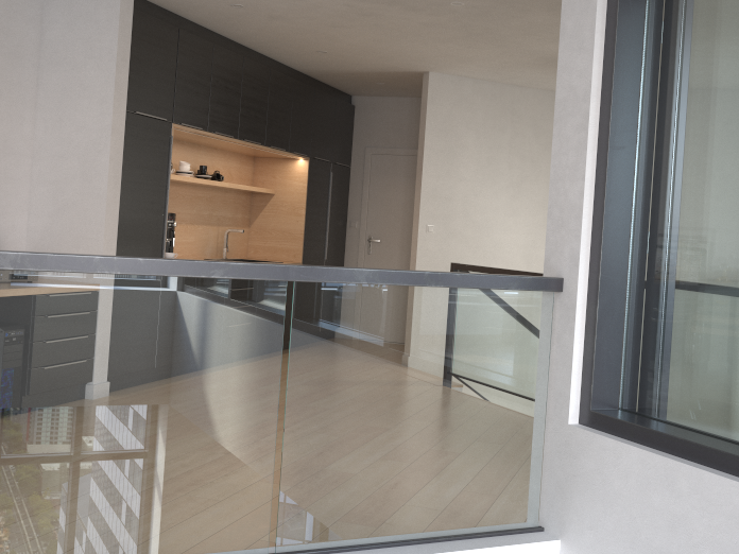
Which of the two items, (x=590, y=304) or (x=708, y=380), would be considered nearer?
(x=708, y=380)

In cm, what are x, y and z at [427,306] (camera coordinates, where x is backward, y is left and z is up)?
(-311, -19, -10)

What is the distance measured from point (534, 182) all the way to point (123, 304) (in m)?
6.89

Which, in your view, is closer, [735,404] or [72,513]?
[72,513]

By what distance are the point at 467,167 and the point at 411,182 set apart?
155cm

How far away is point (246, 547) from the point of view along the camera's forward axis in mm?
2891

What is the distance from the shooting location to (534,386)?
3.32 meters

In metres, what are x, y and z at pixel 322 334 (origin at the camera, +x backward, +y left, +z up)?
(-2.95, 0.15, -0.18)

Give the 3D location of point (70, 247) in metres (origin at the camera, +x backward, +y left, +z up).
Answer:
(-6.23, 1.97, 0.19)

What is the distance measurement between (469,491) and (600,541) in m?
0.45

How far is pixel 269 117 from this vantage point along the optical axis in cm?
833

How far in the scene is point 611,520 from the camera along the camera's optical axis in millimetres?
3065

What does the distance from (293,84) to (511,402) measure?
6.05 meters

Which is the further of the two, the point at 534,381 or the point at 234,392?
the point at 534,381

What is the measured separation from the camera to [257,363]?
286 cm

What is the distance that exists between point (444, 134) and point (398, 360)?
578cm

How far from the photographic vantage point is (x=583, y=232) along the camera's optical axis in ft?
10.6

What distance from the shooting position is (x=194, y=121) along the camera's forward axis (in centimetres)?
711

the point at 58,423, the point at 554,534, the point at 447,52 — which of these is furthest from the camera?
the point at 447,52

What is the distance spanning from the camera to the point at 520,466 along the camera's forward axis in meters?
3.32

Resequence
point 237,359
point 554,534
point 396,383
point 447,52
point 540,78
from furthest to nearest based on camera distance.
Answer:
point 540,78, point 447,52, point 554,534, point 396,383, point 237,359

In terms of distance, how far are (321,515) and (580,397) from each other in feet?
3.23

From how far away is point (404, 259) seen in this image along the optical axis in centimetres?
1027
